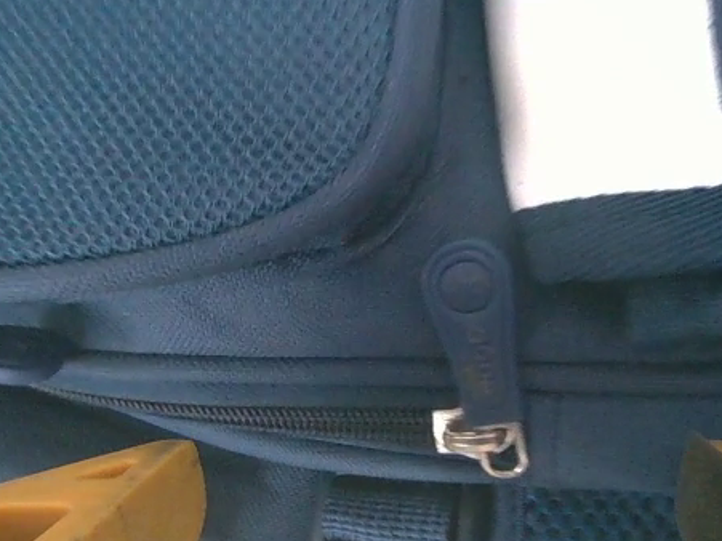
Vertical offset of the white strip near column 601, row 39 w.r.t. gripper axis, end-effector frame.
5.8 centimeters up
What is the forward (approach-axis) distance from the jaw tips to the zipper near column 466, row 279?
approx. 1.2 centimeters
Identify whether the bag near column 228, row 229 is left or right of the gripper in the image.
left
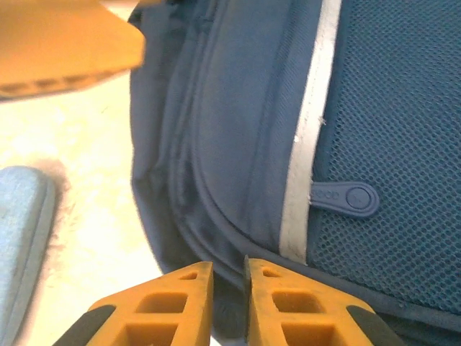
Vertical offset of the white strip near column 293, row 230 w.r.t. gripper axis, end-effector frame.
0.4 centimeters up
What is the forward (approach-axis) distance from the jaw tips to the white strip near column 293, row 230?
approx. 1.7 centimeters
Identify whether the bag near column 263, row 99 is left or right of the gripper in the image.
right
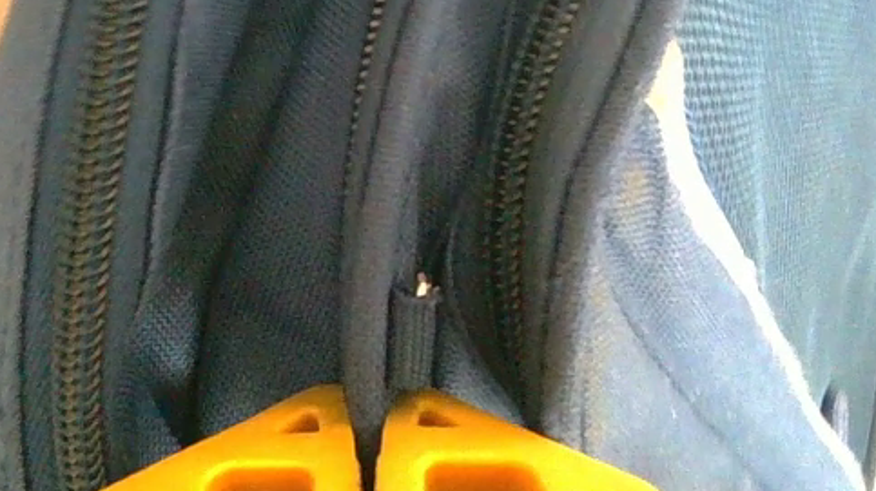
Vertical offset of the bag near column 452, row 62 w.r.t. gripper axis, end-effector frame.
4.5 centimeters up
What is the forward (approach-axis) distance from the jaw tips to the bag near column 452, row 62?
approx. 1.3 centimeters
Identify whether the bag near column 452, row 62 is left or right of the gripper in the image.
right
